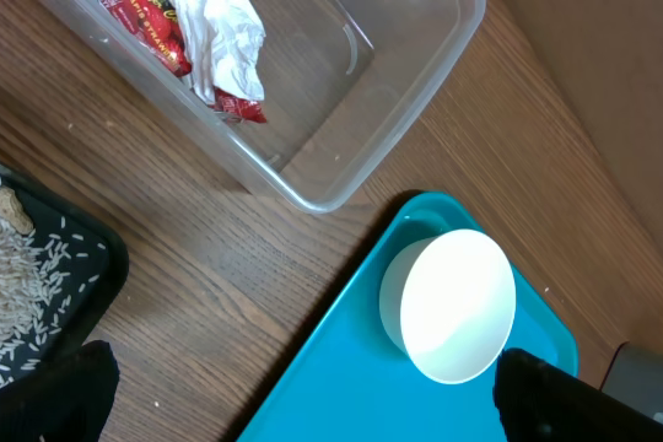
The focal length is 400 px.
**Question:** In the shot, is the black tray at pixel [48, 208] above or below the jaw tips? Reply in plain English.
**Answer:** In the shot, the black tray at pixel [48, 208] is above the jaw tips.

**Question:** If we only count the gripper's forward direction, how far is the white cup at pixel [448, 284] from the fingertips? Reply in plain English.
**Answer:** Along where the gripper points, the separation between its tips and the white cup at pixel [448, 284] is 21.4cm.

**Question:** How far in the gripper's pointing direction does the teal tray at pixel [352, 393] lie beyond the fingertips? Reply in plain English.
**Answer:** Measured along the approach axis, the fingertips are short of the teal tray at pixel [352, 393] by 16.0cm.

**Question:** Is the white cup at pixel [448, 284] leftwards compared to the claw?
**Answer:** No.

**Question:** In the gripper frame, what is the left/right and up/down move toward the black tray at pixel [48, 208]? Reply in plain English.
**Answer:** The in-plane displacement from the gripper axis to the black tray at pixel [48, 208] amounts to 14.8cm to the left and 2.1cm down.

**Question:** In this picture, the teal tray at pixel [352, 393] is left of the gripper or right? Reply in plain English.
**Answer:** Relative to my fingers, the teal tray at pixel [352, 393] is on my right.

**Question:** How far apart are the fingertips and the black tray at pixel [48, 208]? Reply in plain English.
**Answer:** Measured from the fingertips, the black tray at pixel [48, 208] is 20.3cm away.

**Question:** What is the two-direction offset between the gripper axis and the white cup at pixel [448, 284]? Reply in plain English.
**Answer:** The in-plane displacement from the gripper axis to the white cup at pixel [448, 284] amounts to 12.2cm to the right and 12.7cm down.

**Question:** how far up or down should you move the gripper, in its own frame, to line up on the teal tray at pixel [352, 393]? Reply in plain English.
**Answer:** The gripper's vertical error to the teal tray at pixel [352, 393], expressed in its own frame, is 19.7cm down.

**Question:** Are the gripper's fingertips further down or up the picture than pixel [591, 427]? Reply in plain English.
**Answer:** In the picture, the gripper's fingertips appear further up.

